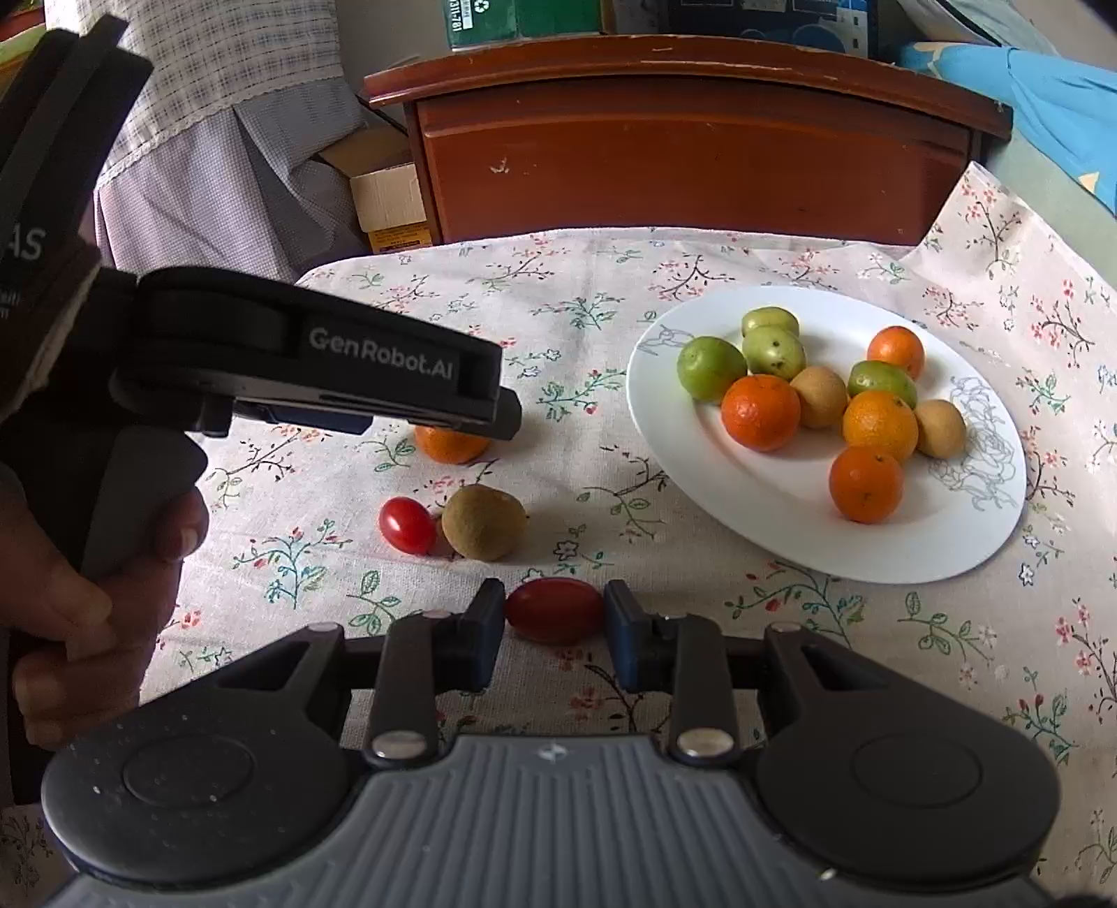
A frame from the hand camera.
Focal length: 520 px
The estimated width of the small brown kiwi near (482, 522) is 2.9 cm.
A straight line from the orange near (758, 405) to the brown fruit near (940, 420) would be 8.8 cm long.
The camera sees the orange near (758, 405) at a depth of 19.2 cm.
